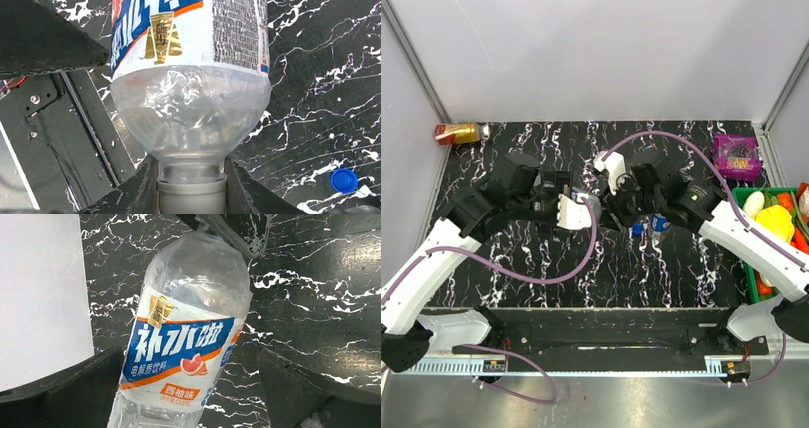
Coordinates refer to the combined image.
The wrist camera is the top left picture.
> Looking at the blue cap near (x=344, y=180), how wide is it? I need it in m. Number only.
0.033
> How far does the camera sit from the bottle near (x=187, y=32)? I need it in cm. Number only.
9.8
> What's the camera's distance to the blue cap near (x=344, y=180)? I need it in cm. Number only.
36.8
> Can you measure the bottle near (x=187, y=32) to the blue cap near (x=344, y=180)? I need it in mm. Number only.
345
